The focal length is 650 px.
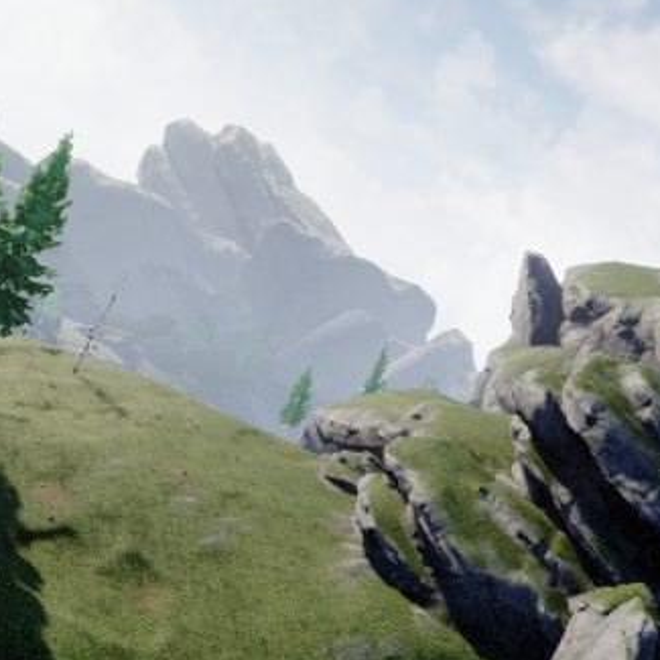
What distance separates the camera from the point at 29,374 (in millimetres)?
50514

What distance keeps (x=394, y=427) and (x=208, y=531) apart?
61.2 feet

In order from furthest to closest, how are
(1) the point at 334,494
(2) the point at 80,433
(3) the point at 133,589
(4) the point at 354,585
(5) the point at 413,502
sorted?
1. (1) the point at 334,494
2. (2) the point at 80,433
3. (5) the point at 413,502
4. (4) the point at 354,585
5. (3) the point at 133,589

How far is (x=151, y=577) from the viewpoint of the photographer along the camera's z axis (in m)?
32.8

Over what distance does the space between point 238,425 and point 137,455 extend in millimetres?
13584

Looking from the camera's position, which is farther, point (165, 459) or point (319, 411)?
point (319, 411)

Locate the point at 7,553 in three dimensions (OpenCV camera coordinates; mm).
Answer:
(-12669, 8749, 29773)

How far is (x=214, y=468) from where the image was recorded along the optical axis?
44.1 meters

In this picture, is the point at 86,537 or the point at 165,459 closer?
the point at 86,537

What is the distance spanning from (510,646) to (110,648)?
18247 millimetres

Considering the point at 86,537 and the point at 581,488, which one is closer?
the point at 86,537

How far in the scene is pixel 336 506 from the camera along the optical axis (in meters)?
44.5

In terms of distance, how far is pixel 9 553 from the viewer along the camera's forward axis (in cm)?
2990

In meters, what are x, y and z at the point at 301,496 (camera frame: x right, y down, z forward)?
(-1.39, 10.43, 44.16)

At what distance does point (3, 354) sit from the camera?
5295 centimetres

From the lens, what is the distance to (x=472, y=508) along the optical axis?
37.2 meters

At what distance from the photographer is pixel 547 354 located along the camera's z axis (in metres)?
68.5

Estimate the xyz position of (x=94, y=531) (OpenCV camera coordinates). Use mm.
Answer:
(-10683, 9183, 33971)

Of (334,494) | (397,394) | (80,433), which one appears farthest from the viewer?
(397,394)

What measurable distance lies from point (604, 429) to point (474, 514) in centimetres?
861

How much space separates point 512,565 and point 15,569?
22560mm

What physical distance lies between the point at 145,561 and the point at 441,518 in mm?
14857

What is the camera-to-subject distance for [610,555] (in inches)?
1343
